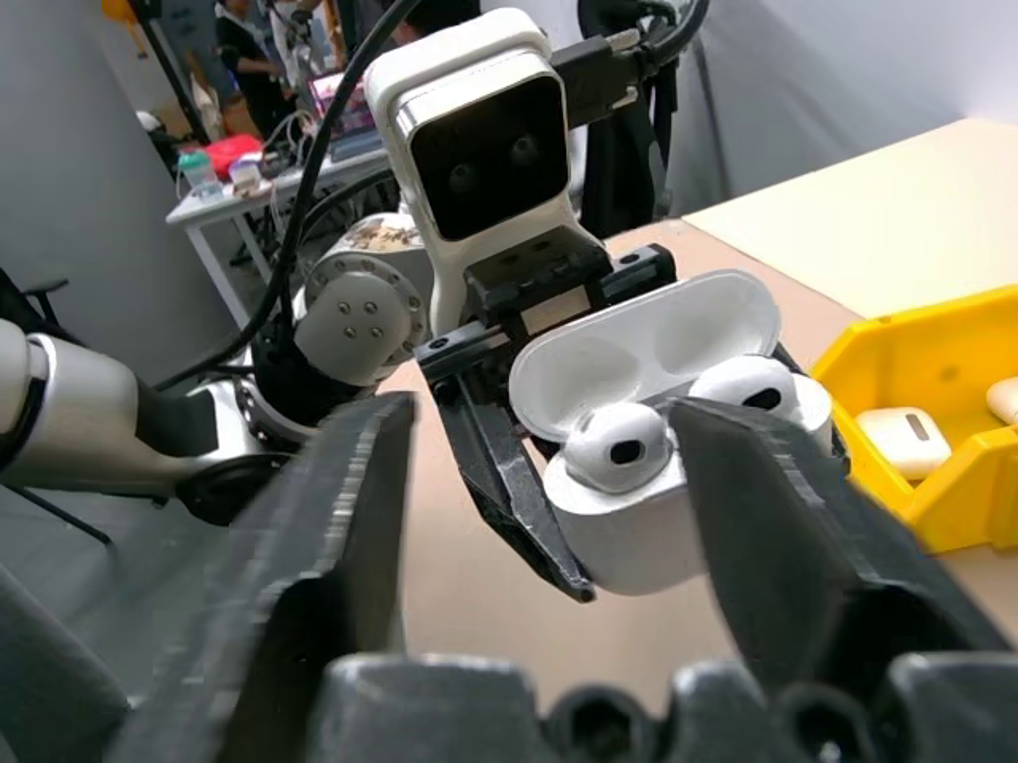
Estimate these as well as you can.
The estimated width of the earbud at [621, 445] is 2.0 centimeters.
